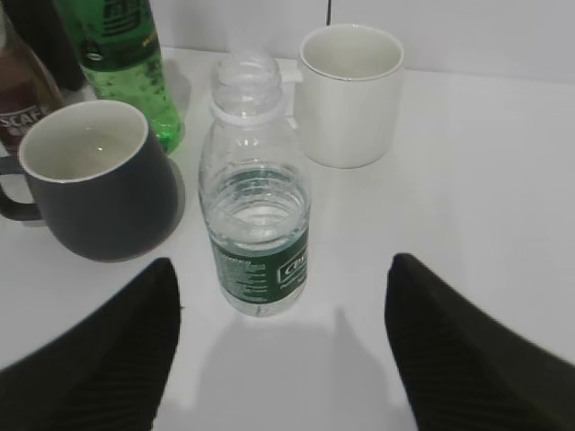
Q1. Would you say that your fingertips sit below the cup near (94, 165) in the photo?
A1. Yes.

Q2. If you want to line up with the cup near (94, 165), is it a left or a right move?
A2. Left, as far as I can tell.

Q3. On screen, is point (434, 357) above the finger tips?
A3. No.

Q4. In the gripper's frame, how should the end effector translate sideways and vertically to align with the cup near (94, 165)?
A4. It's 0.130m left and 0.034m down in the gripper's frame.

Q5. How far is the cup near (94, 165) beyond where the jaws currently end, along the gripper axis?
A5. 0.197m ahead.

